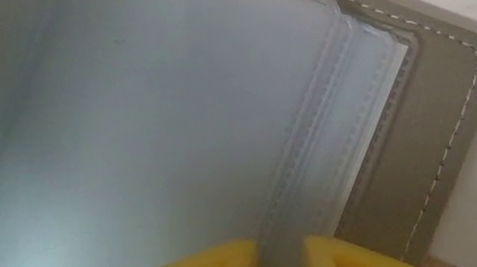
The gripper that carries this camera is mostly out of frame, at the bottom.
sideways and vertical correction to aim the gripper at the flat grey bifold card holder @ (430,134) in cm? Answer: right 2.8 / up 1.9
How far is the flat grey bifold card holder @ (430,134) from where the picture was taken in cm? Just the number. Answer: 9.7
